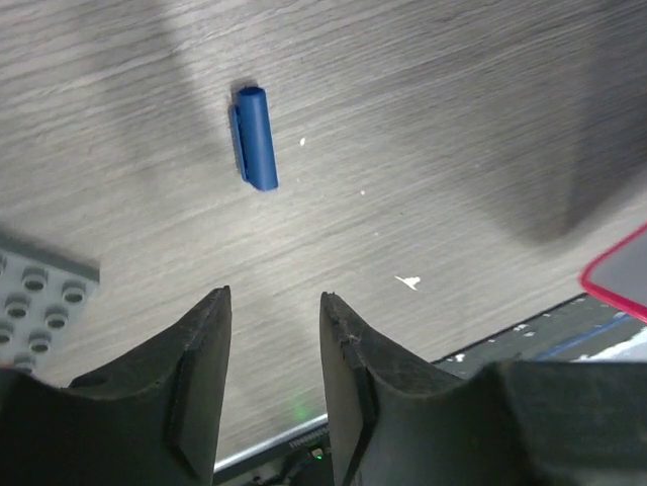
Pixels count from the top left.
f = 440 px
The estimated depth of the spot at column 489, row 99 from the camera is 8.7 in.
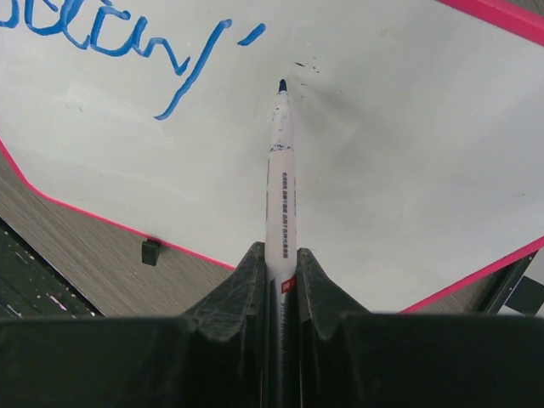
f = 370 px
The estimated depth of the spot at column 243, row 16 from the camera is 5.5 in.
